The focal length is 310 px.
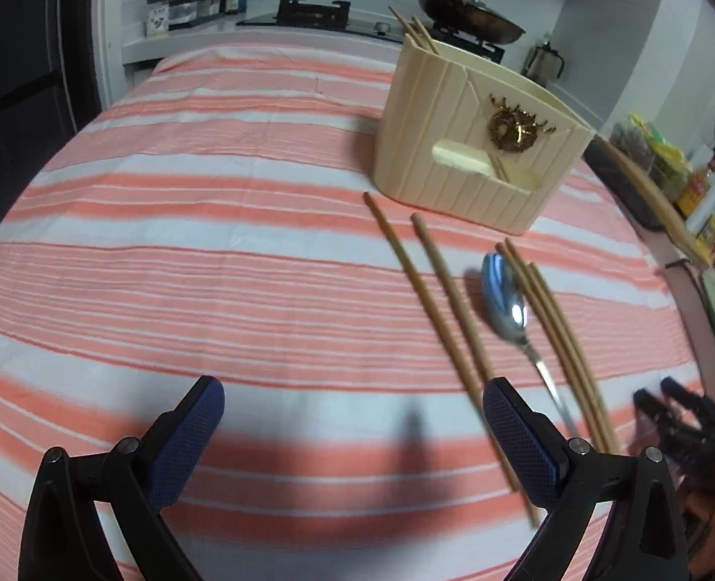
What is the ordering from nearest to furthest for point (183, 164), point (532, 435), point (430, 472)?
point (532, 435) → point (430, 472) → point (183, 164)

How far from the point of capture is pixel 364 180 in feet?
0.82

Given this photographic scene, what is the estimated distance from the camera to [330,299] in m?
0.18

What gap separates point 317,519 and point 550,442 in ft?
0.34

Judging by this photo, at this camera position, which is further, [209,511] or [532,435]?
[209,511]

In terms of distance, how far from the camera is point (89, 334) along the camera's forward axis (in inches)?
5.05

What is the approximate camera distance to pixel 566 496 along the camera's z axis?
0.05m

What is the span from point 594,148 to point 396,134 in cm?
54.1

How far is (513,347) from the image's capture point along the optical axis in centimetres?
18.5

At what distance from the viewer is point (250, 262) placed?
180mm

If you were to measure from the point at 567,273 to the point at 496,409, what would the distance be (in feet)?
0.72

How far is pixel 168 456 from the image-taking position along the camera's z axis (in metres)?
0.06

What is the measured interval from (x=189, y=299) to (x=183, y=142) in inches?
7.18

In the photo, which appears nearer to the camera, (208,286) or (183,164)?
(208,286)

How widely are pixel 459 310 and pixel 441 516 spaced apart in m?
0.12

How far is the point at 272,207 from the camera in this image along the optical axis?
210 mm

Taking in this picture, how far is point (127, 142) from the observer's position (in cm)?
22.9

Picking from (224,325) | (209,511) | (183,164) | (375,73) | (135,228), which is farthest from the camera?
(375,73)

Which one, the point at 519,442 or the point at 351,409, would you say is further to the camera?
the point at 351,409

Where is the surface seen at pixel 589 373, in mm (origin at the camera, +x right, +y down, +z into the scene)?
(180, 64, 184)

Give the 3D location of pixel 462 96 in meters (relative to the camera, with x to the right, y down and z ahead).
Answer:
(0.069, -0.125, 0.164)

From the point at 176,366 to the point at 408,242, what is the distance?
0.17m

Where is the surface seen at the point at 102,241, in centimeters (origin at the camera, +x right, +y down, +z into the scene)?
(-18.1, -3.5, 16.3)
